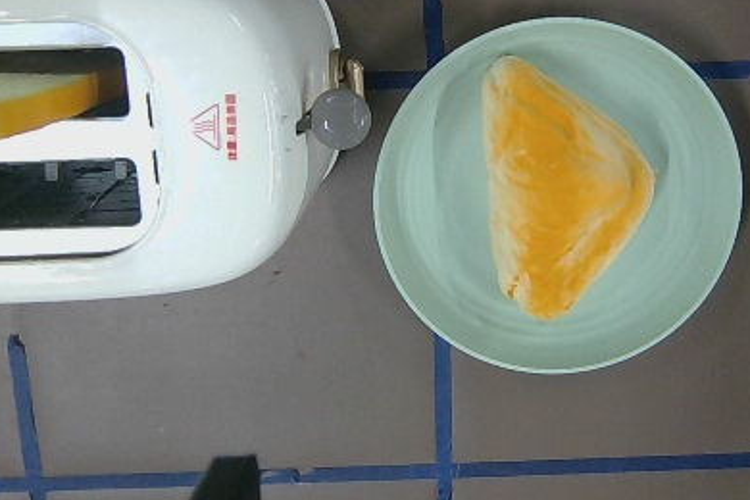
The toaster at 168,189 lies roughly 21.8 cm from the fingertips.
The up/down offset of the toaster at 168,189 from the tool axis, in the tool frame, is 2.6 cm up.
